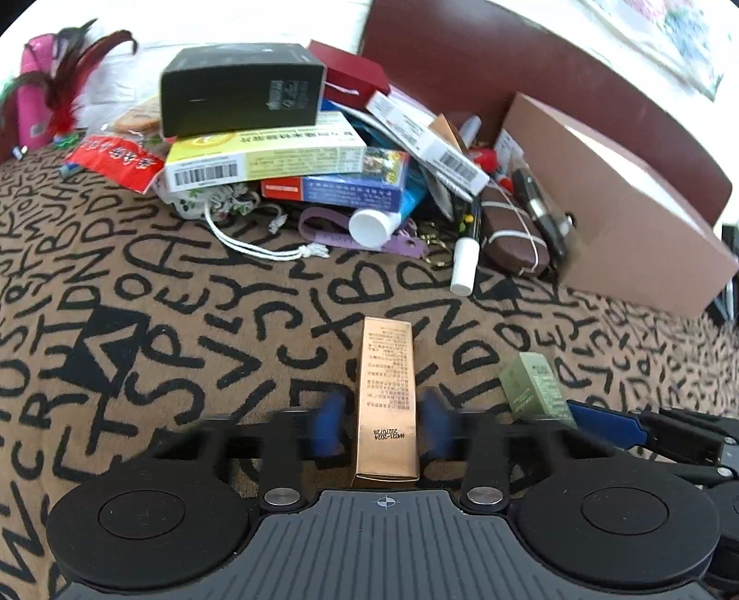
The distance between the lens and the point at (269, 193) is 20.5 cm.
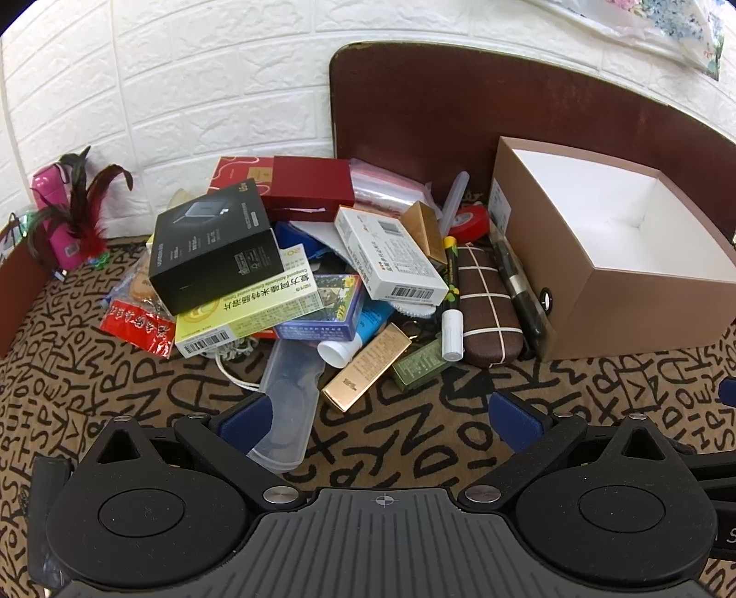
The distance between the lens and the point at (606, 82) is 31.8 cm.
